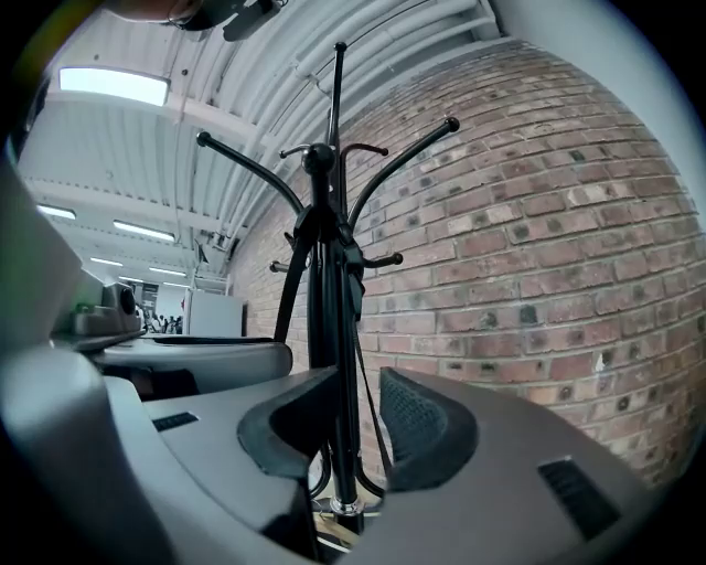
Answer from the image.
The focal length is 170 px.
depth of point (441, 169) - 405 millimeters
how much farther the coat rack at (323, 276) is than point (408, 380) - 75 millimeters
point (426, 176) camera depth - 438 millimeters
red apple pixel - No red apple in this image
